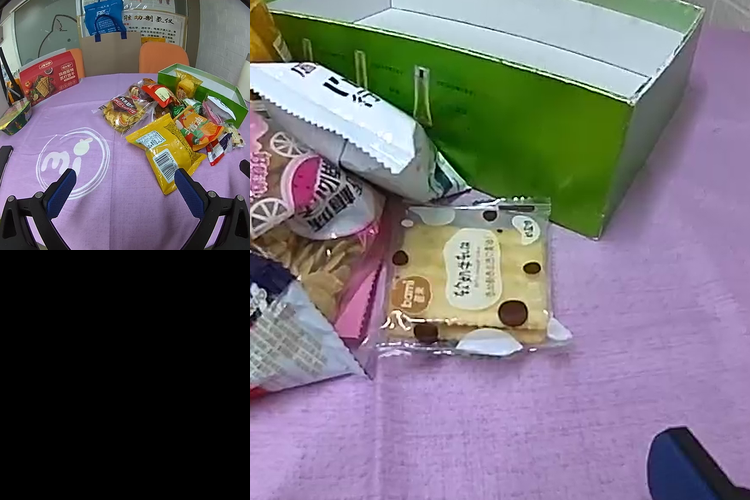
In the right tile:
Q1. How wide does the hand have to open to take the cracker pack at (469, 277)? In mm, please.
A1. 56

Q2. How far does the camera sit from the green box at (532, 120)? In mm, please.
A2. 195

